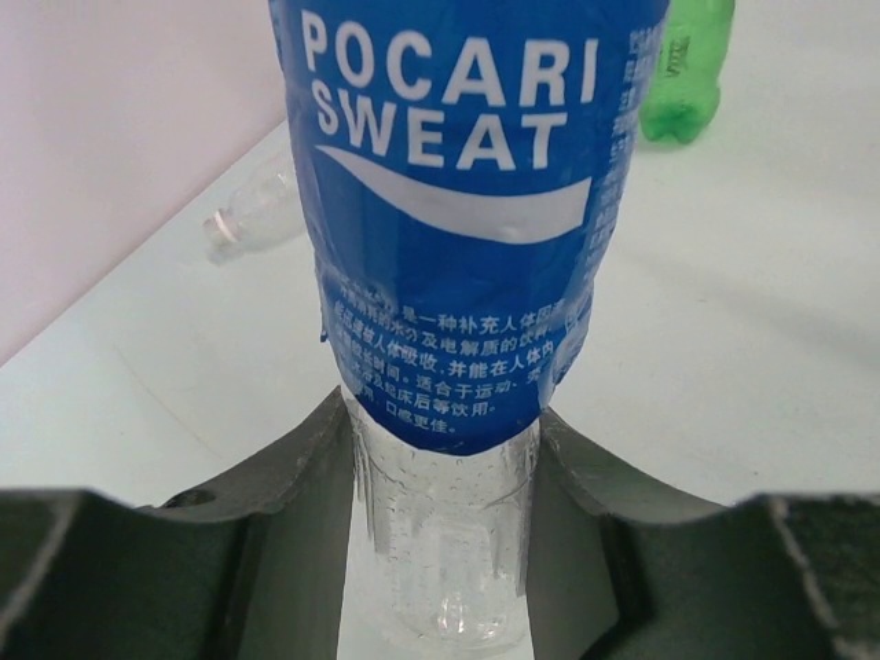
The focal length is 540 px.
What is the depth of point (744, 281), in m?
0.353
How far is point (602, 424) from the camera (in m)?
0.327
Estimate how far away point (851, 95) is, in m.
0.414
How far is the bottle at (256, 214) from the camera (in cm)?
46.9
